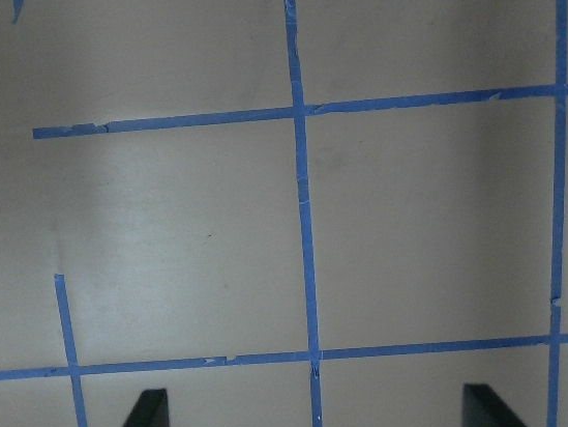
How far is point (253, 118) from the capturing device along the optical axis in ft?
1.475

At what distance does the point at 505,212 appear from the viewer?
0.467m

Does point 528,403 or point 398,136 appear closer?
point 398,136

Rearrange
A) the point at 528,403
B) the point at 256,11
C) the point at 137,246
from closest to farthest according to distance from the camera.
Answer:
the point at 256,11, the point at 137,246, the point at 528,403

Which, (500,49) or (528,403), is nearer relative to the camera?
(500,49)

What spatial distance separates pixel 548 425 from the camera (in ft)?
1.679

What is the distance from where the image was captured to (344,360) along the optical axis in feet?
1.623

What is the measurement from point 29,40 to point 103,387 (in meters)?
0.348

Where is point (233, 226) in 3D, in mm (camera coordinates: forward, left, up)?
(468, 50, -13)

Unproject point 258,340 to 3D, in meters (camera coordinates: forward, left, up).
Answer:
(0.490, 0.027, -0.130)

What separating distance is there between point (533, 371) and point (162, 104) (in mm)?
460

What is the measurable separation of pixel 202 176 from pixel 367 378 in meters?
0.268

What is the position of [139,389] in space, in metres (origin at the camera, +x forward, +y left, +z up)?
(0.499, 0.153, -0.185)

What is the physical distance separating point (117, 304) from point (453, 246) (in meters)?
0.340

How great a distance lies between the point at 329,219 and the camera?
467 millimetres

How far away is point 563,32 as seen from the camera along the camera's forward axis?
17.17 inches

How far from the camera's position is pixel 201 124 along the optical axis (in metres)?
0.450

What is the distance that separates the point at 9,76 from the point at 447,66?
40.2cm

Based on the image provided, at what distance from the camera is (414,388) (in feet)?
1.644

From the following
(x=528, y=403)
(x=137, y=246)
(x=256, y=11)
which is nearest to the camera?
(x=256, y=11)

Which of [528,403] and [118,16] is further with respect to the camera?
[528,403]

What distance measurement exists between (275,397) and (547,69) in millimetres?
412

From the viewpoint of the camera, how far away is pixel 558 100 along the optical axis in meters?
0.448
